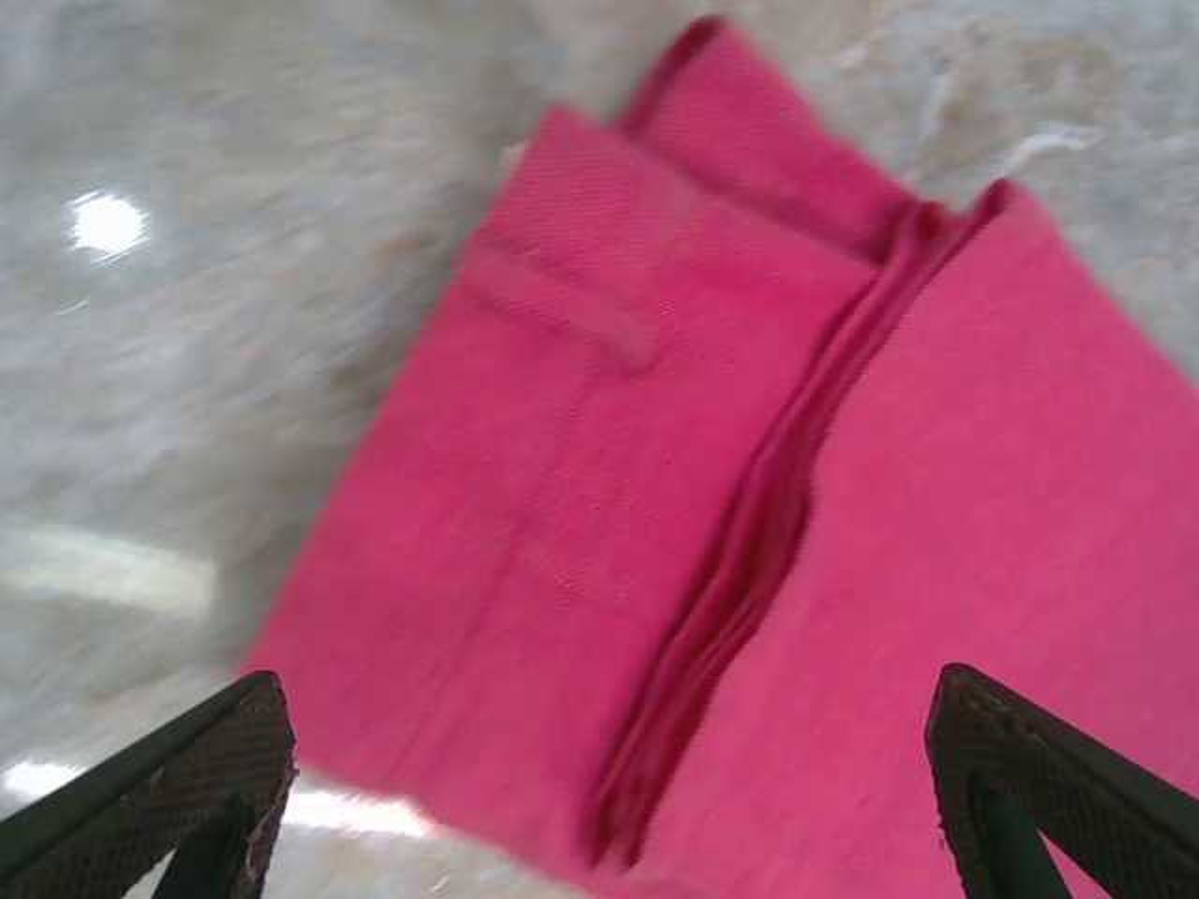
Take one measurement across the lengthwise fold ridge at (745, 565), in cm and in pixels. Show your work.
True span ≈ 19.4 cm
Edge pixels: (589, 845), (943, 212)
Span in pixels = √((943 - 589)² + (845 - 212)²) = 725 px
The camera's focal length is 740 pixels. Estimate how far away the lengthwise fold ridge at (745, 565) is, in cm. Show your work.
Distance from the camera = focal length × true span / span in pixels = 740 × 19.4 / 725 = 19.8 cm
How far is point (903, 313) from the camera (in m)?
0.196
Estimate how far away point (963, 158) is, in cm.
22.0
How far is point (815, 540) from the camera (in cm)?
19.6
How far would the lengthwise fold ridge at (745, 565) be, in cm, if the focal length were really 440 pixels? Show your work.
Distance from the camera = focal length × true span / span in pixels = 440 × 19.4 / 725 = 11.8 cm
